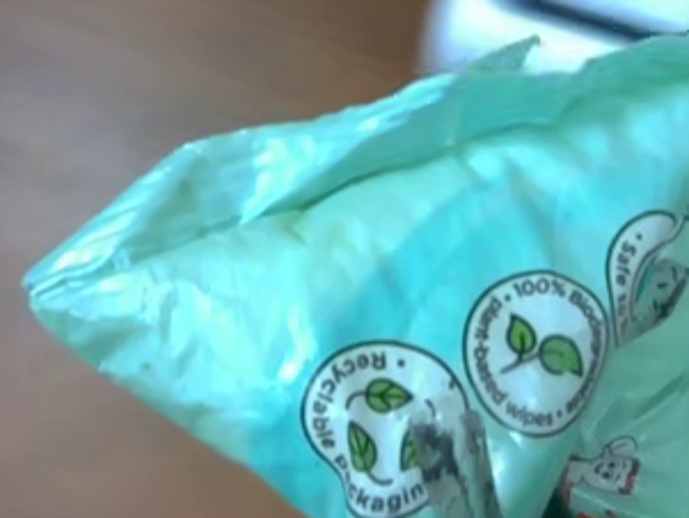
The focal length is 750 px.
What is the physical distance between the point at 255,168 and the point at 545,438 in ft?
0.123

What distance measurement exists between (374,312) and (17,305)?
25.0cm

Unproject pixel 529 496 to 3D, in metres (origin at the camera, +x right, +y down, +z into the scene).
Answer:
(0.016, 0.021, 0.064)

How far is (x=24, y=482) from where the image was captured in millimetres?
274

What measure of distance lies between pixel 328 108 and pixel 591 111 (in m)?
0.213

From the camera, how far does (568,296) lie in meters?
0.066

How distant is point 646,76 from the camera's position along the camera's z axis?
3.01 inches

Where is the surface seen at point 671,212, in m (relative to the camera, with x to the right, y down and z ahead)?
(0.033, -0.005, 0.070)

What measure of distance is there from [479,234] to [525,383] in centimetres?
1.4

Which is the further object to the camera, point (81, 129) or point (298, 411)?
point (81, 129)

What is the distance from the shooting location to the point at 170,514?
264 millimetres

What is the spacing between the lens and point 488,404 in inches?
2.52

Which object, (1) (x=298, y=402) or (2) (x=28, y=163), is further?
(2) (x=28, y=163)

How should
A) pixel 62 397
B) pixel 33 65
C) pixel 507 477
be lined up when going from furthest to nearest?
pixel 33 65, pixel 62 397, pixel 507 477

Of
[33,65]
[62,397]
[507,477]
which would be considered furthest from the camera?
[33,65]

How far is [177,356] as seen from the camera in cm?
7.0

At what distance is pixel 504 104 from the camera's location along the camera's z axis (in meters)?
0.073

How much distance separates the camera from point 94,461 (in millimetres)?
272

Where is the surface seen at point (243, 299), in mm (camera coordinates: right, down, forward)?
(-9, 3, 68)

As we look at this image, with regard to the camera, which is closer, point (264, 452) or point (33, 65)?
point (264, 452)

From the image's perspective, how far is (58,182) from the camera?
29.3cm

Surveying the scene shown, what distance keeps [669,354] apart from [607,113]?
2.8 centimetres

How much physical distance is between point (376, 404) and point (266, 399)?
10mm
